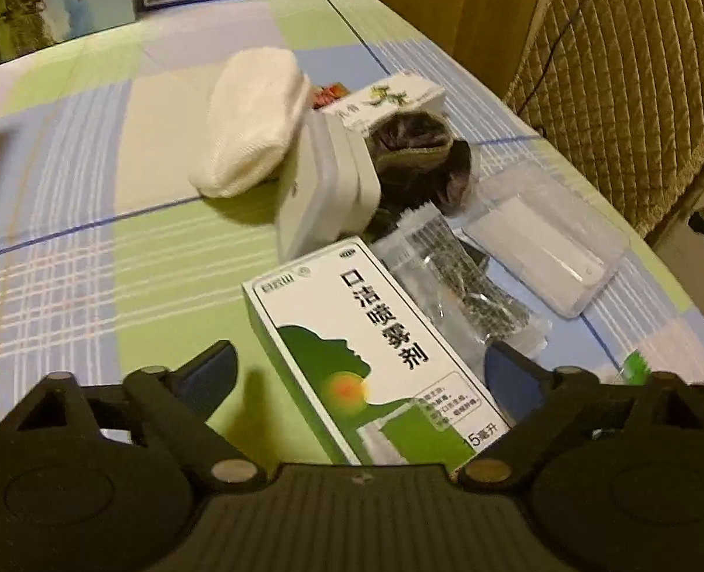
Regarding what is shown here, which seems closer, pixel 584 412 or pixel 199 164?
pixel 584 412

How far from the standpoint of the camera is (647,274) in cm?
22.7

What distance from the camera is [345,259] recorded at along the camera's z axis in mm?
181

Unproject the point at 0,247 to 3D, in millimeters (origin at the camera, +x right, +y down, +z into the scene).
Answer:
(-219, -17, 203)

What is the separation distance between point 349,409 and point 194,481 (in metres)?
0.083

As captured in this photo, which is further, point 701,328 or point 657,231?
point 657,231

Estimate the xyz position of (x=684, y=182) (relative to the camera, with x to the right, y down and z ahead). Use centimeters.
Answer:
(49.9, -14.1, 49.6)

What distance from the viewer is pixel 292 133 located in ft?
0.634

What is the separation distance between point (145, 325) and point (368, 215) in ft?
0.381

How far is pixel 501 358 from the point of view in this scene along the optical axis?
0.131m

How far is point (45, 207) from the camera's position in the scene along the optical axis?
0.224 meters

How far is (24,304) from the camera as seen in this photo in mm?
185

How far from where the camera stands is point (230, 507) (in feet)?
0.182

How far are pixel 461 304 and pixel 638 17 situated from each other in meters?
0.658

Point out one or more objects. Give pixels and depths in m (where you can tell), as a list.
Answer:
- white case [327,186]: 0.167 m
- clear plastic box [541,238]
- padded chair [635,64]: 0.514 m
- dark scrunchie [418,151]: 0.205 m
- clear packet [461,273]

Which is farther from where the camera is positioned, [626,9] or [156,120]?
[626,9]

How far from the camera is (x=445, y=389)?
14.7 centimetres

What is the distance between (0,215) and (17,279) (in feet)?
0.216
